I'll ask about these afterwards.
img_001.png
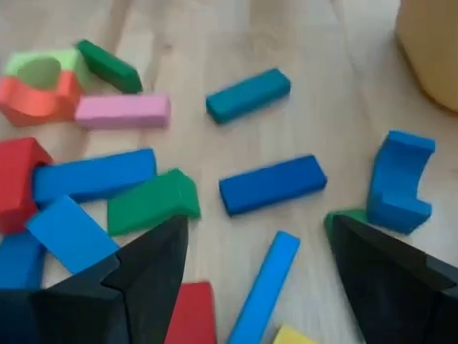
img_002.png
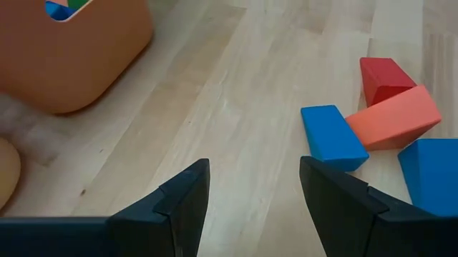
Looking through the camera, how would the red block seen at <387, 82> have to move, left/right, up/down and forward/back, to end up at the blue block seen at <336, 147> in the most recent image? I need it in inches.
1.9 inches to the left, then 2.0 inches down, then 0.7 inches back
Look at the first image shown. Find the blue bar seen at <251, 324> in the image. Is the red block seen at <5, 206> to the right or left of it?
left
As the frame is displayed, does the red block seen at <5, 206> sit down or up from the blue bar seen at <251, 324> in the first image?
up
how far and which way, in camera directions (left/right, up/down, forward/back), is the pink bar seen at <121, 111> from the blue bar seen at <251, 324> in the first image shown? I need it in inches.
3.9 inches to the left, then 5.0 inches up, then 3.8 inches forward
